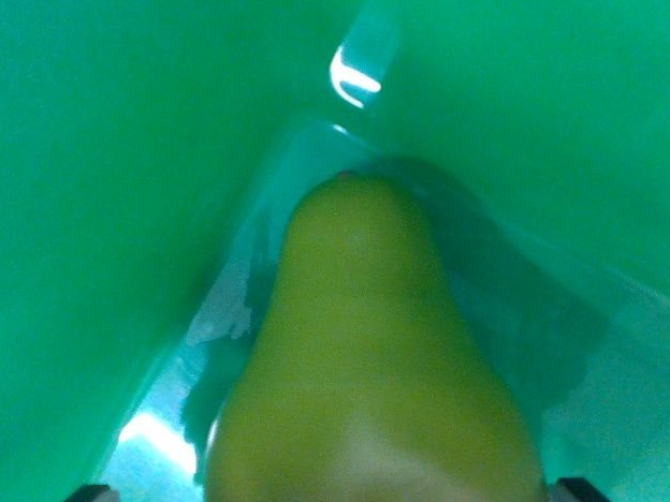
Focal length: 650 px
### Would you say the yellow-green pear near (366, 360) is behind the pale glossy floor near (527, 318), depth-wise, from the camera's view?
No.

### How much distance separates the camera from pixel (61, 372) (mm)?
129 millimetres.

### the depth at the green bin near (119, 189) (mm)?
114 millimetres.

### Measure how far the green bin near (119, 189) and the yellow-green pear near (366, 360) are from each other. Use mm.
52 millimetres.

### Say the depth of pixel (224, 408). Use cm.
12.6 centimetres.

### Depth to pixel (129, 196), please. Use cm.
11.7 centimetres.

